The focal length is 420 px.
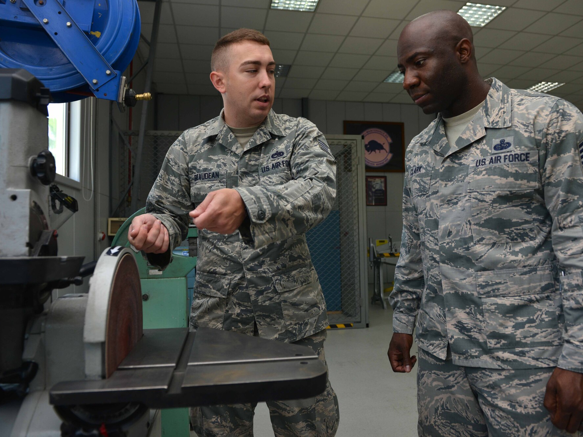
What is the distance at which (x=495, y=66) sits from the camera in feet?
20.7

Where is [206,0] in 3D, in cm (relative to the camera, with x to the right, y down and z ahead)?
(-92, -236, 454)

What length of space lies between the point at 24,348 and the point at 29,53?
74 centimetres

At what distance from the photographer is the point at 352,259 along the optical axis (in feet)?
15.6

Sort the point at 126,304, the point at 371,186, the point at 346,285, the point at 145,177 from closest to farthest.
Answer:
the point at 126,304 → the point at 346,285 → the point at 145,177 → the point at 371,186

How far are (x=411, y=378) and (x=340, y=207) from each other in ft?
7.80

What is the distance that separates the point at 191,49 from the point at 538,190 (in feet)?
18.0

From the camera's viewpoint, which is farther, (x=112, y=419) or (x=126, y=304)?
(x=126, y=304)

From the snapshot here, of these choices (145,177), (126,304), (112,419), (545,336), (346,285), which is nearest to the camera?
(112,419)

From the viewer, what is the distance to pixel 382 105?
8.03 meters

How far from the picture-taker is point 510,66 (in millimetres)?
6272

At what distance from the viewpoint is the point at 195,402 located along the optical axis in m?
0.60

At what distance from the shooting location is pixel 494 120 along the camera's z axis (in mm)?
1067

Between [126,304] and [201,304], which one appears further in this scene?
[201,304]

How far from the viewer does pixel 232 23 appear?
5067 millimetres

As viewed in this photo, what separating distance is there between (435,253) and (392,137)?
721 cm

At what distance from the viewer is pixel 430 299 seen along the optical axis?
1.17 meters

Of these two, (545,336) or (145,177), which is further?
(145,177)

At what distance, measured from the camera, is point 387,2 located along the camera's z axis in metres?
4.56

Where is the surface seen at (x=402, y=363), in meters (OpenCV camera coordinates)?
(0.36, 0.46, 1.33)

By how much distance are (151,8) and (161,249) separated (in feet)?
14.6

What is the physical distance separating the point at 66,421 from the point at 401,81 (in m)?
7.32

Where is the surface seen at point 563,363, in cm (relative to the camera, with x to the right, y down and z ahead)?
(60, 32, 90)
